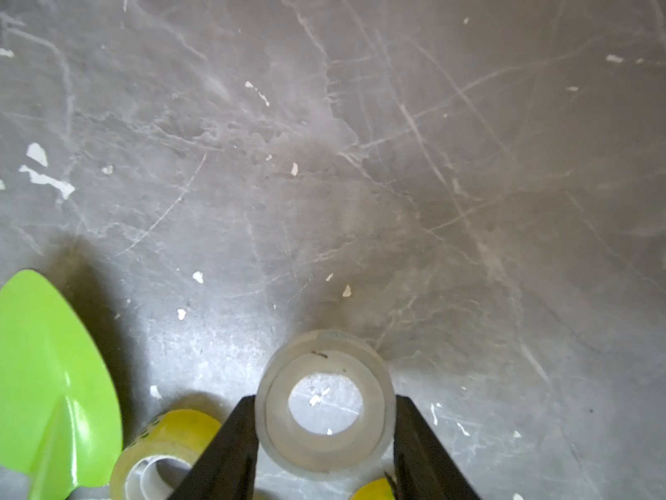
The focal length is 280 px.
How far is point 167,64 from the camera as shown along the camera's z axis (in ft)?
0.359

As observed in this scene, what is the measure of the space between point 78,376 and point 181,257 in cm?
6.4

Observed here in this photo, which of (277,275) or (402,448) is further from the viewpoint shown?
(277,275)

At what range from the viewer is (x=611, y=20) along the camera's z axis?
0.361 feet

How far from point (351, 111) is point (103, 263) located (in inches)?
4.84

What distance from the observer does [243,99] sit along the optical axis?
0.112m

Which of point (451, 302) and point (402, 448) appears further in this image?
point (451, 302)

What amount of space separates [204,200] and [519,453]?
0.177 meters

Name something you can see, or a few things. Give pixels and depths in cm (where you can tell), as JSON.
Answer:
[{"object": "colourless see-through tape roll", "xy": [324, 460]}, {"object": "grey marble-patterned tabletop", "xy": [344, 173], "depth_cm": 11.6}, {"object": "bright green plastic trowel", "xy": [38, 371], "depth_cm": 11.8}]

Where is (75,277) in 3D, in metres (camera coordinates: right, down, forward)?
(-0.115, 0.011, 0.120)

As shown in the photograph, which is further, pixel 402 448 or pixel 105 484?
pixel 105 484

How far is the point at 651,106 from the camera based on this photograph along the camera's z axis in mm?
114

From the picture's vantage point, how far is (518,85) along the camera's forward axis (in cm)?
11.3

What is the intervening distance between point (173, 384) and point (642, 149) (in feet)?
0.715

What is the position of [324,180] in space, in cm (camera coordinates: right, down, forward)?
(-0.3, -2.7, 11.6)

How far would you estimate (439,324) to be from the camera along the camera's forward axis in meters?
0.125

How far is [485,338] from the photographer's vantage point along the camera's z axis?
0.126 meters

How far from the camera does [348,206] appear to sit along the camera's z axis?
11.8 centimetres
